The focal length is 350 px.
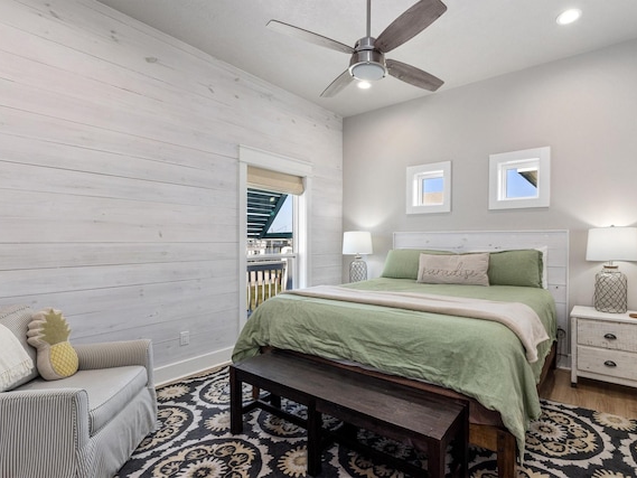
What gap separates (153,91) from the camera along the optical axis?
9.10ft

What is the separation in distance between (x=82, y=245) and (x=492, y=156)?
382 centimetres

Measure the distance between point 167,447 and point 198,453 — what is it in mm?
206

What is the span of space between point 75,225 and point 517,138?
3.98 m

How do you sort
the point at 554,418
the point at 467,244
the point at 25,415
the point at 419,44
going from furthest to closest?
1. the point at 467,244
2. the point at 419,44
3. the point at 554,418
4. the point at 25,415

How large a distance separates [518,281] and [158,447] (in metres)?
3.03

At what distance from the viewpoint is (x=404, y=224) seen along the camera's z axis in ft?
14.3

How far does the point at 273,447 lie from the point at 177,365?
1.36m

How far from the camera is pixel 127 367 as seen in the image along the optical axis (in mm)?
1971

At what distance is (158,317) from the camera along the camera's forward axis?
2.80 m

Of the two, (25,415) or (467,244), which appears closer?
(25,415)

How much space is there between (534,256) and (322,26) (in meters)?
2.67

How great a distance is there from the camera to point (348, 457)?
1877 mm

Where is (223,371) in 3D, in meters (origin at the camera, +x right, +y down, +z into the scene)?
(-0.85, 1.18, 3.11)

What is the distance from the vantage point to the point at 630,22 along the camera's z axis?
9.28ft

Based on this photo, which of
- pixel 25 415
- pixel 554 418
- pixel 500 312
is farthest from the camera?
pixel 554 418

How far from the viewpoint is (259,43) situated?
3.00 meters

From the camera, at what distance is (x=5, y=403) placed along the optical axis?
132 cm

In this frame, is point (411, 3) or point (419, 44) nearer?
point (411, 3)

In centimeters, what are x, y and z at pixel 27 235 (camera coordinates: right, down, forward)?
(-182, -2, 212)

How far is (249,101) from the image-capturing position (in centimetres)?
354

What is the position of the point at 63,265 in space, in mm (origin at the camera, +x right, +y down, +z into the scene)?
(-1701, 179, 2277)

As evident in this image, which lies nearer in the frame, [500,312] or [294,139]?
[500,312]
